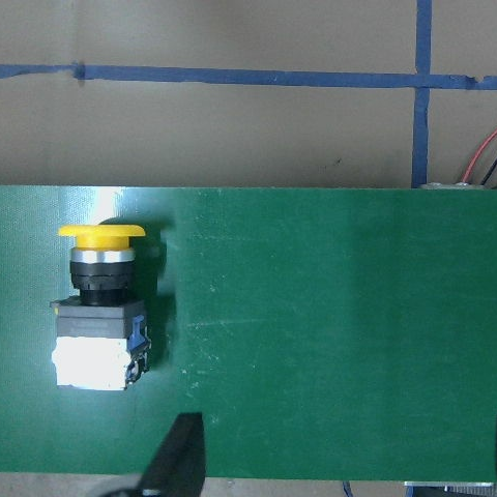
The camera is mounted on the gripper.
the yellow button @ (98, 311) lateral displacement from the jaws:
0.12 meters left
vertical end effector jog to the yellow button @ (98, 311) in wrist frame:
0.02 meters up
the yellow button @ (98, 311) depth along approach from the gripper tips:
0.07 meters
